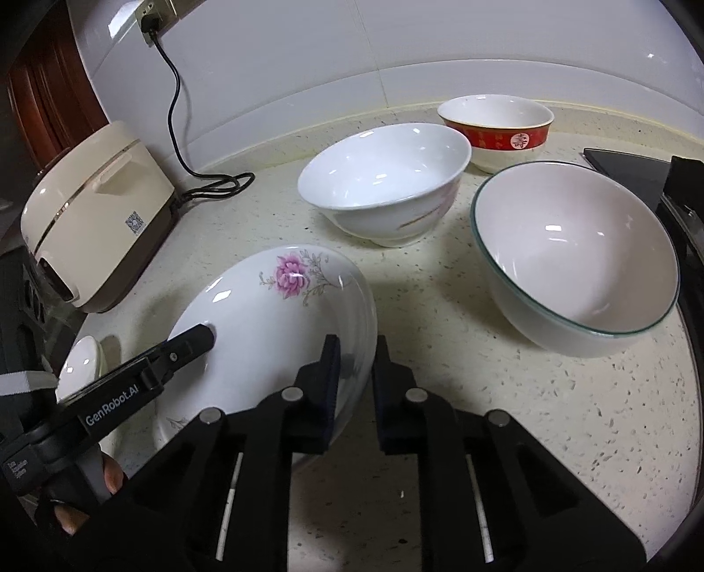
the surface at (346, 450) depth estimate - 11.8 centimeters
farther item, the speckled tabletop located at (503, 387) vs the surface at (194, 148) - the surface at (194, 148)
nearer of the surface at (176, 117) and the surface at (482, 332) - the surface at (482, 332)
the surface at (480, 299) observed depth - 15.2 centimeters
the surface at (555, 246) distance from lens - 14.0 centimeters
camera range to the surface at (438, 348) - 14.1 centimeters
